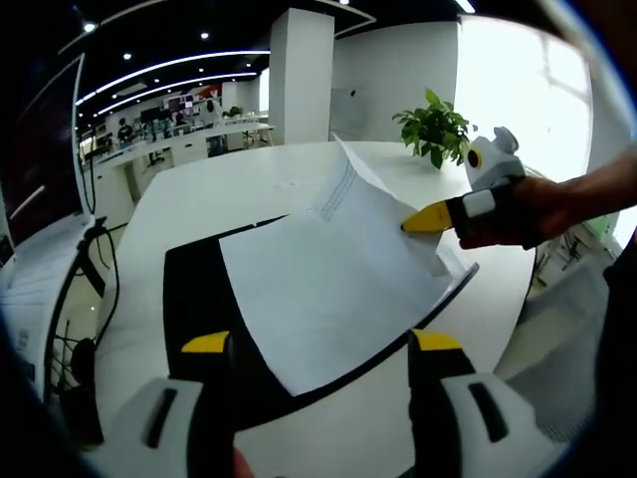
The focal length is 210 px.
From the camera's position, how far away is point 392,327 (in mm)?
217

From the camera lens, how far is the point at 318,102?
2510mm

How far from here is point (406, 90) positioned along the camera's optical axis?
208.7 cm

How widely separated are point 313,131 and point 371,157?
2.240 metres

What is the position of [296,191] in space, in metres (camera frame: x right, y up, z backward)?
(-0.064, 0.122, -0.524)

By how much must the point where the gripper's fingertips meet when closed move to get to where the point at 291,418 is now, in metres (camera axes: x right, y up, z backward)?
(-0.031, -0.105, -0.022)

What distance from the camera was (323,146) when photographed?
1.022 meters

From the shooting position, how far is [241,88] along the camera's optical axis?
5350 millimetres

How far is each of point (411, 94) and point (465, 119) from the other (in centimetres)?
201.5

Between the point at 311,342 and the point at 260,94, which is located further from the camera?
the point at 260,94

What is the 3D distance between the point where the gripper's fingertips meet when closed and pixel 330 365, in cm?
9.7

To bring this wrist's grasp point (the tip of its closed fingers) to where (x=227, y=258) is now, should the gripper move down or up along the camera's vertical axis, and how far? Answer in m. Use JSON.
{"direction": "up", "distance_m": 0.028}

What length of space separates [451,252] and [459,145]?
72.7 cm

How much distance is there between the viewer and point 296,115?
2.477 meters

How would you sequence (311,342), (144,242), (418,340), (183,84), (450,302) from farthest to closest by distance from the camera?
(183,84) → (144,242) → (450,302) → (311,342) → (418,340)

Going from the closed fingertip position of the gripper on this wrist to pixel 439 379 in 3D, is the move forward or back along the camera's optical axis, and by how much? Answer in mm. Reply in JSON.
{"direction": "back", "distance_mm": 61}

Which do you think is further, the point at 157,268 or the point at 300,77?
the point at 300,77

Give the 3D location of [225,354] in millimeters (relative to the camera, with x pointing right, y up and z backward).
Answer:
(-44, -53, -80)

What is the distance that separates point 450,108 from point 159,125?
575.4 cm

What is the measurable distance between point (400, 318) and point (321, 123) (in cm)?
310.3

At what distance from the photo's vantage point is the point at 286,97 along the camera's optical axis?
88.77 inches

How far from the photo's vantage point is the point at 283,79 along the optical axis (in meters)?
2.133

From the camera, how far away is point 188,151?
1.735m

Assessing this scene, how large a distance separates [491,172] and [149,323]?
0.461 m

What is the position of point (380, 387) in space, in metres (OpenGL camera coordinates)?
(0.059, -0.147, -0.164)

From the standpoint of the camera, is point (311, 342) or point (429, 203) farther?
point (429, 203)

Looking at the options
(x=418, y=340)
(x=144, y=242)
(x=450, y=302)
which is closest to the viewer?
(x=418, y=340)
